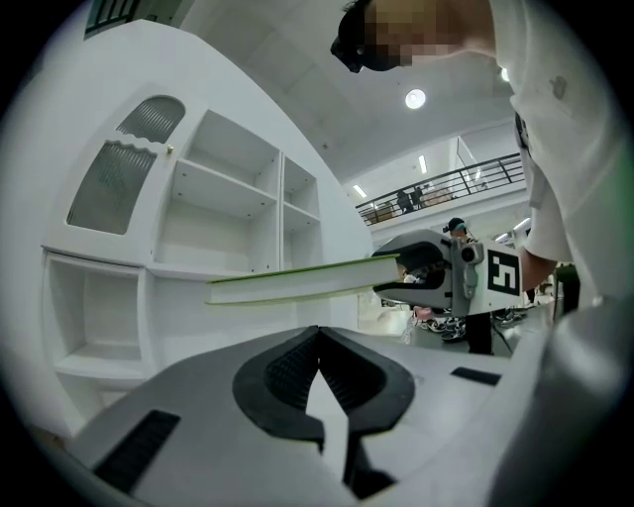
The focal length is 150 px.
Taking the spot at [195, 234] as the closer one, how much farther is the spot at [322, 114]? roughly 2.880 metres
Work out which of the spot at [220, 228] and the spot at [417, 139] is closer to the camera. the spot at [220, 228]
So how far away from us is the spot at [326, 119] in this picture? roughly 3.474 metres
